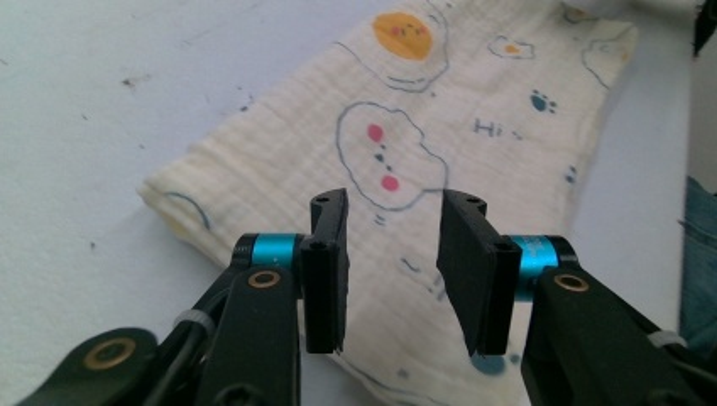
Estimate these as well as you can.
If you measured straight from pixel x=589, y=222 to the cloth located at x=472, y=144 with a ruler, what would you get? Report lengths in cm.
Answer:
approximately 6.5 cm
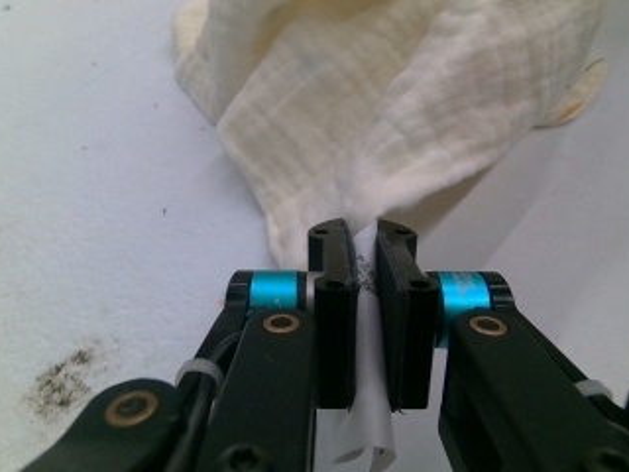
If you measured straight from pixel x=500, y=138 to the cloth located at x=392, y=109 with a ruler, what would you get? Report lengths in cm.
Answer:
approximately 3.9 cm
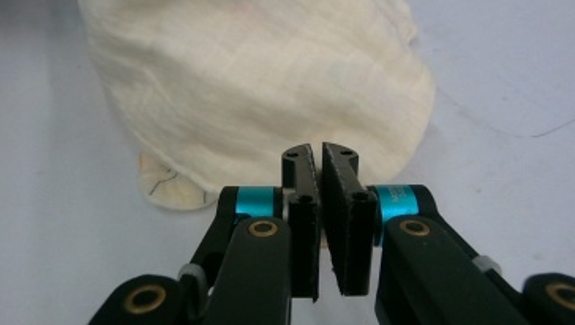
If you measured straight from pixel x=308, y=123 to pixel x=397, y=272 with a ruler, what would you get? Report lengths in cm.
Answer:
approximately 8.5 cm
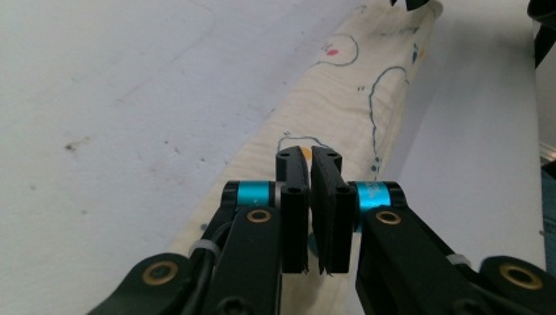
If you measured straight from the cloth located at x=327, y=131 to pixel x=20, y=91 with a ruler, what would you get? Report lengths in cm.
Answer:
approximately 19.5 cm
